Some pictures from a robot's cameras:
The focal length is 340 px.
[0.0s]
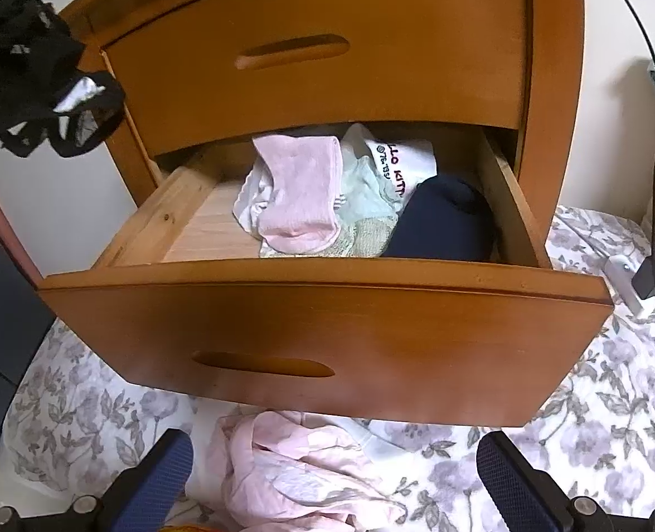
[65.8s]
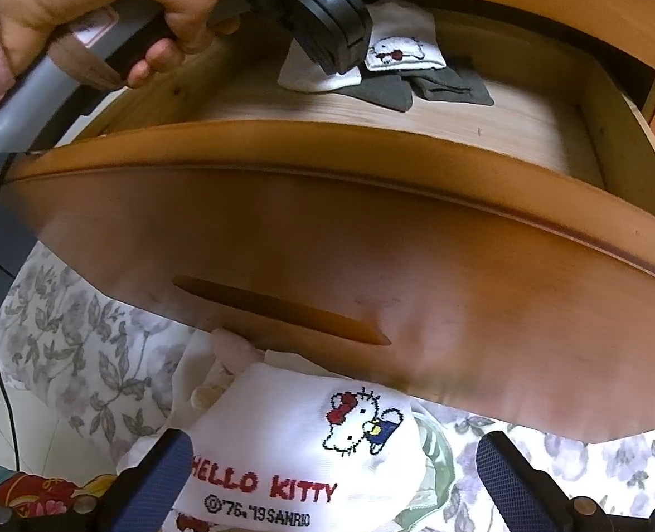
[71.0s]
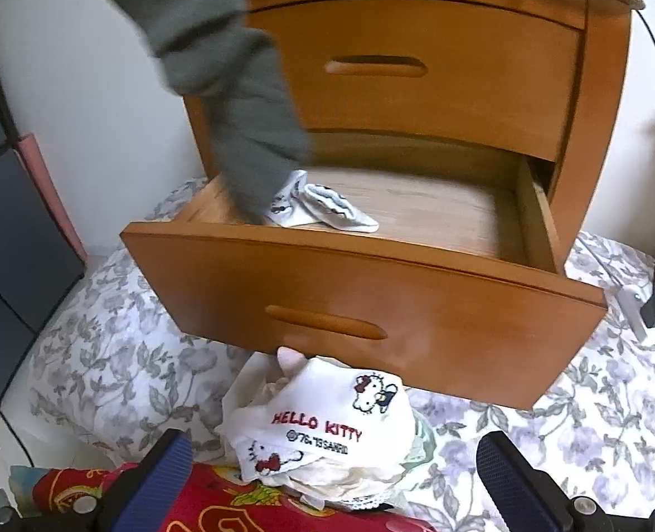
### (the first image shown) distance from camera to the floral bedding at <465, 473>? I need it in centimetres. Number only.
29.0

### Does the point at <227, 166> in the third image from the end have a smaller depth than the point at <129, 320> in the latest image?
Yes

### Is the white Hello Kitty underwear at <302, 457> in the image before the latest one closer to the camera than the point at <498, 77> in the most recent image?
Yes

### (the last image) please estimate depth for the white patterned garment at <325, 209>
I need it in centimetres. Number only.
36.0

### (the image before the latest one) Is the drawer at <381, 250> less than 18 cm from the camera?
Yes

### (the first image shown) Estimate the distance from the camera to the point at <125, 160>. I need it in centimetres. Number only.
34.0

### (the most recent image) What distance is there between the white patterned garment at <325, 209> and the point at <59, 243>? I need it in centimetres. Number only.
156.5

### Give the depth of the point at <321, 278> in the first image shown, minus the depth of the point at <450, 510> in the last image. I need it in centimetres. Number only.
-13.9

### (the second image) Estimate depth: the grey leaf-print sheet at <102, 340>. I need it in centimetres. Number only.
36.5

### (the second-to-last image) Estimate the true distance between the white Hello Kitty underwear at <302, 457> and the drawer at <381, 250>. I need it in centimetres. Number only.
11.0

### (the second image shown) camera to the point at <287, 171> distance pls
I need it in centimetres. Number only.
6.9

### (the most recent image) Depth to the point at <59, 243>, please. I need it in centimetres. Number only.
126.9

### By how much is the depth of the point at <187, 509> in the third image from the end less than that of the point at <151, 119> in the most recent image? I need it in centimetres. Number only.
58.2

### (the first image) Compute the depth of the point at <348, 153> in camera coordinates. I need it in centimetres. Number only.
33.2

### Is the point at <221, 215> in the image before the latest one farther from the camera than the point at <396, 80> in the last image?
No

